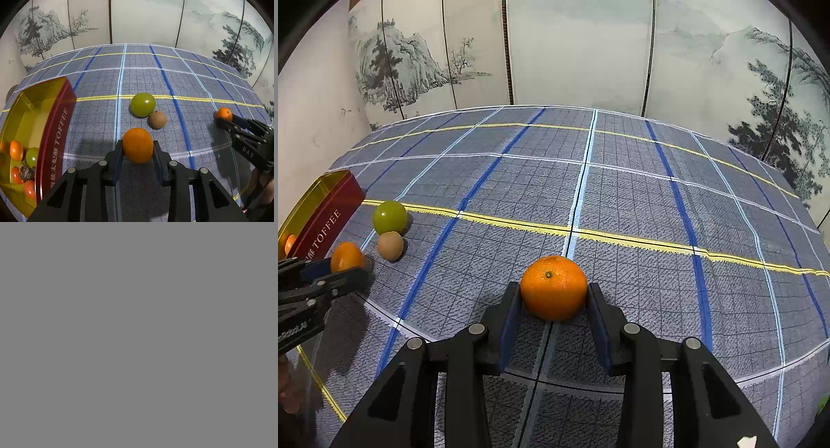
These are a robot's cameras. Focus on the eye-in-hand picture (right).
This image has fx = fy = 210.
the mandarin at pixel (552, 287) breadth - 4 centimeters
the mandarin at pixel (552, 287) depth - 11 centimeters
